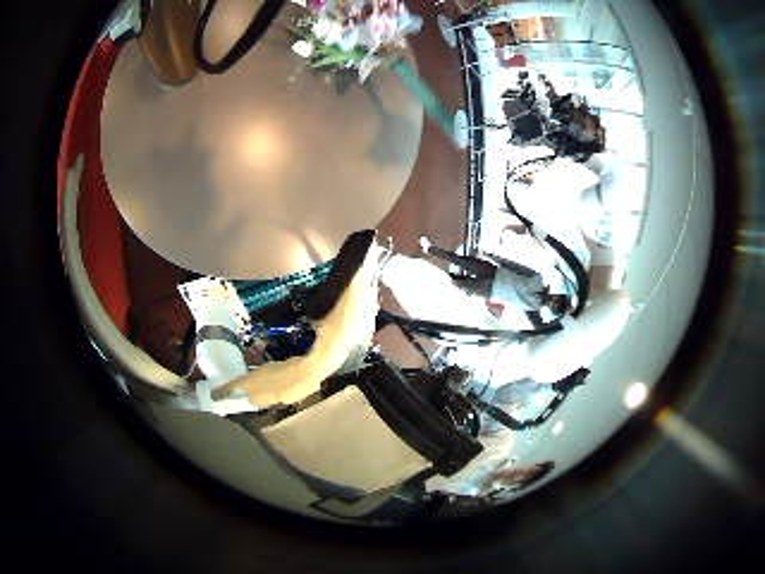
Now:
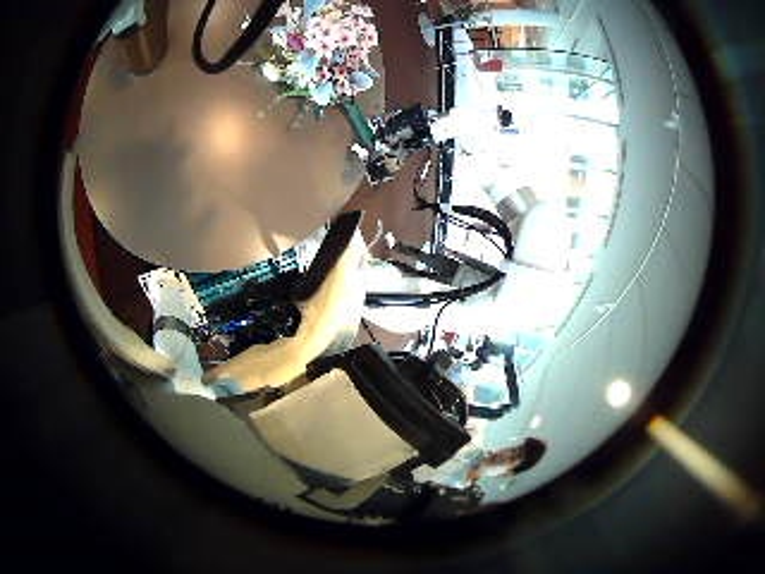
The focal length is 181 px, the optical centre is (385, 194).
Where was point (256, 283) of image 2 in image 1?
[303, 289]
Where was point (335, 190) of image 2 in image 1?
[381, 196]
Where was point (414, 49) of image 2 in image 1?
[437, 50]
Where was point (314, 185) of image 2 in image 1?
[361, 192]
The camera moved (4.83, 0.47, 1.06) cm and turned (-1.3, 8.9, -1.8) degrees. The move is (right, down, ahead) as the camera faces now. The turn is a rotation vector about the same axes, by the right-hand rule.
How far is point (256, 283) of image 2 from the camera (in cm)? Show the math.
Same point in image 1: (303, 289)
Lens distortion: too large to triangulate
Depth by eye: about 40.4 cm
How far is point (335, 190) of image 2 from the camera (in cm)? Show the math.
Same point in image 1: (381, 196)
Lens distortion: small
With the camera's turn undone = (381, 196) rotated by (1.3, -8.9, 1.8) degrees = (353, 191)
Shift in x = 353 - 335 = 18 px
Pixels from centre = 353 - 385 = -32 px
Depth = (focal length * move right - pixels from centre * move ahead) / shift = (181 * 4.83 - (-32) * 1.06) / 18 = (874.23 - (-33.92)) / 18 = 908.15 / 18 = 50.5 cm
